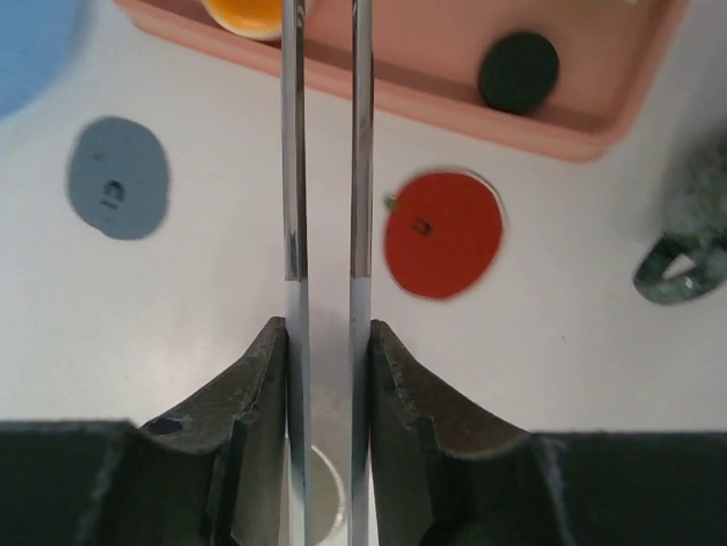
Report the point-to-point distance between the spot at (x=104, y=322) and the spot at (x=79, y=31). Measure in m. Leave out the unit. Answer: 0.214
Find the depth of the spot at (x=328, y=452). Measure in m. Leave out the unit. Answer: 0.366
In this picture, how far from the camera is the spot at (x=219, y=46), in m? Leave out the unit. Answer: 0.313
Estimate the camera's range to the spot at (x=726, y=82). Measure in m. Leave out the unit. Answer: 0.310
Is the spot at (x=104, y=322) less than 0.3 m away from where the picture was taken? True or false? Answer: false
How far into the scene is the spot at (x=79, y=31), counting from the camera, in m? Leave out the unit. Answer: 0.345
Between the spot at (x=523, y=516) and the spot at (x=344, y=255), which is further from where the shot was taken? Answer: spot at (x=344, y=255)
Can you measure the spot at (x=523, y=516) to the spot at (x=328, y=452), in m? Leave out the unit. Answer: 0.350
